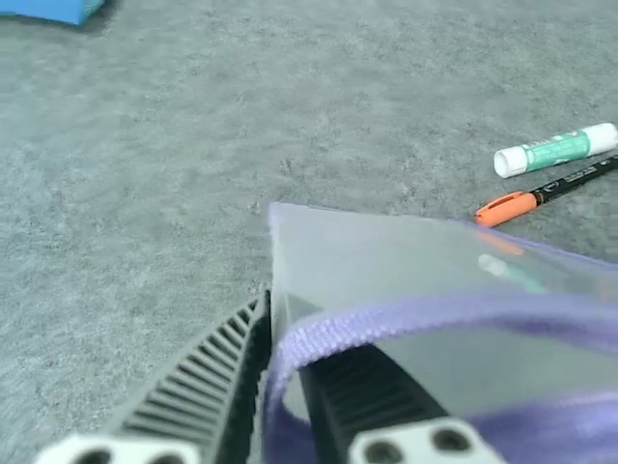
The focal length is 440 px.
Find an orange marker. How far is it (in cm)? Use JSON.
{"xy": [516, 203], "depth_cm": 29.3}
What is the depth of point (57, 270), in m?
0.302
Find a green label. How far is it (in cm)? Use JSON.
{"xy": [572, 145], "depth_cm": 30.4}
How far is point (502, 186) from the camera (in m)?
0.311
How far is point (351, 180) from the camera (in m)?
0.320
